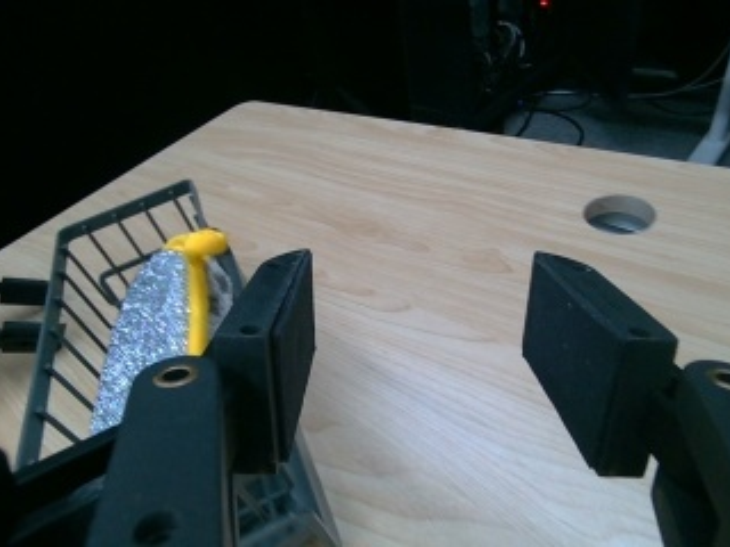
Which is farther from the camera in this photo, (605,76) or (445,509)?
(605,76)

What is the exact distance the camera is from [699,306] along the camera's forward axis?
0.948 feet

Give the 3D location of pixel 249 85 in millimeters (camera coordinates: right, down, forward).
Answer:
(-309, -507, 1341)

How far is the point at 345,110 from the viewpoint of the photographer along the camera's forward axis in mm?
1610

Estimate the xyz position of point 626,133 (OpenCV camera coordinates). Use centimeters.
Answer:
(86.1, -46.3, 160.1)

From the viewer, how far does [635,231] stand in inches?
14.05

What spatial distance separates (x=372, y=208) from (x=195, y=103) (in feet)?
3.083

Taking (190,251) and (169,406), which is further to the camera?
(190,251)

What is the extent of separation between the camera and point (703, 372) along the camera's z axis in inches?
2.59

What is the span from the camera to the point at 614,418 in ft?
0.245

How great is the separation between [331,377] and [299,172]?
11.07 inches

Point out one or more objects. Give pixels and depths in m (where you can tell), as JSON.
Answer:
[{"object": "basket", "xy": [103, 267]}, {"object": "disc", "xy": [151, 327], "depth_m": 0.203}]

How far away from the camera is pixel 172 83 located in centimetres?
114.3

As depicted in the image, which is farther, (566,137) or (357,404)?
(566,137)

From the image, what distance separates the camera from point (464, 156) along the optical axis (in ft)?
1.566

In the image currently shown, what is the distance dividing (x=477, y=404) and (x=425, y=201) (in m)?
0.210

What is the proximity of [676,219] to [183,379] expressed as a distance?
14.80 inches

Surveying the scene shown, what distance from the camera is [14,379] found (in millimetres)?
386
